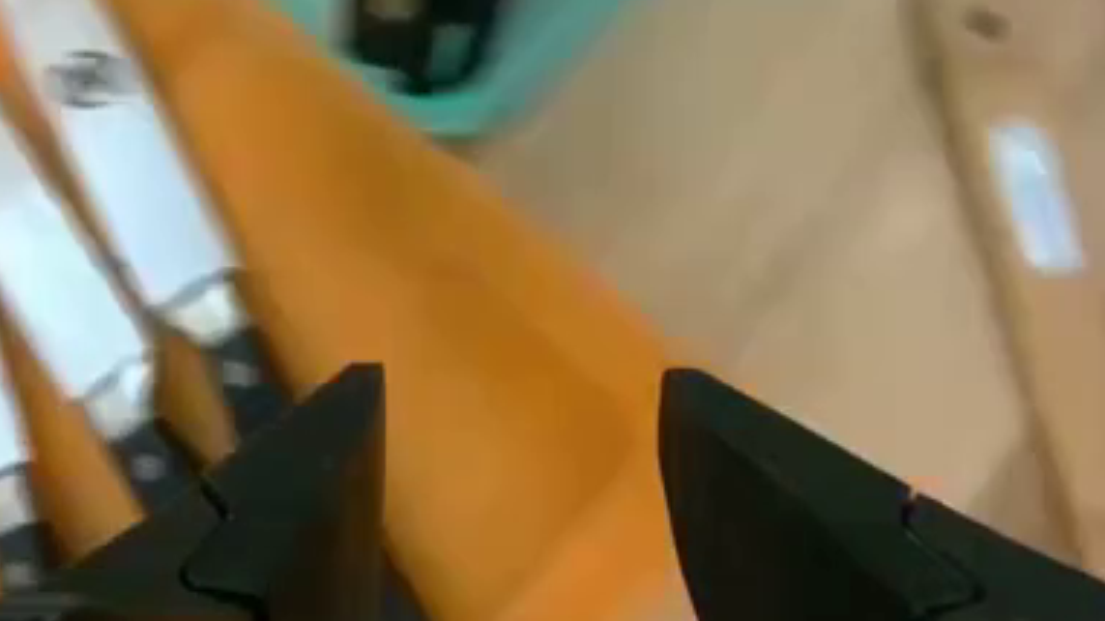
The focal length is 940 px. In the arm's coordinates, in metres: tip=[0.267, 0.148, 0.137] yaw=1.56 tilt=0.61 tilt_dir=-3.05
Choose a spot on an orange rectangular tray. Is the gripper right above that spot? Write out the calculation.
Orange rectangular tray: pixel (462, 355)
Where the gripper would land: (519, 472)
Gap right in the picture ≈ -0.013 m
Gap up in the picture ≈ 0.029 m
Picture right, in the arm's axes = (cos(yaw), sin(yaw)) = (cos(1.56), sin(1.56)) = (0.011, 1.000)
Picture up, in the arm's axes = (-sin(yaw), cos(yaw)) = (-1.000, 0.011)
Move = gap right × picture right + gap up × picture up = -0.013 × (0.011, 1.000) + 0.029 × (-1.000, 0.011) = (-0.029, -0.013) m
New position = tip + move = (0.267, 0.148) + (-0.029, -0.013) = (0.238, 0.135) m
Distance to move = √((-0.029)² + (-0.013)²) = 0.032 m
Lined up (within 0.02 m)? 0.032 ≥ 0.02, so no
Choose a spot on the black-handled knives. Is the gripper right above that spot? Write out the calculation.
Black-handled knives: pixel (59, 239)
Where the gripper would land: (519, 472)
Gap right in the picture ≈ -0.119 m
Gap up in the picture ≈ 0.059 m
Picture right, in the arm's axes = (cos(yaw), sin(yaw)) = (cos(1.56), sin(1.56)) = (0.011, 1.000)
Picture up, in the arm's axes = (-sin(yaw), cos(yaw)) = (-1.000, 0.011)
Move = gap right × picture right + gap up × picture up = -0.119 × (0.011, 1.000) + 0.059 × (-1.000, 0.011) = (-0.060, -0.118) m
New position = tip + move = (0.267, 0.148) + (-0.060, -0.118) = (0.207, 0.030) m
Distance to move = √((-0.060)² + (-0.118)²) = 0.132 m
Lined up (within 0.02 m)? 0.132 ≥ 0.02, so no
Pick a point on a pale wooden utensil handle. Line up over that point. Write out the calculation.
Pale wooden utensil handle: pixel (1042, 285)
Where the gripper would land: (519, 472)
Gap right in the picture ≈ 0.130 m
Gap up in the picture ≈ 0.042 m
Picture right, in the arm's axes = (cos(yaw), sin(yaw)) = (cos(1.56), sin(1.56)) = (0.011, 1.000)
Picture up, in the arm's axes = (-sin(yaw), cos(yaw)) = (-1.000, 0.011)
Move = gap right × picture right + gap up × picture up = 0.130 × (0.011, 1.000) + 0.042 × (-1.000, 0.011) = (-0.041, 0.130) m
New position = tip + move = (0.267, 0.148) + (-0.041, 0.130) = (0.226, 0.278) m
Distance to move = √((-0.041)² + 0.130²) = 0.136 m
Lined up before the move (within 0.02 m)? 0.136 ≥ 0.02, so no
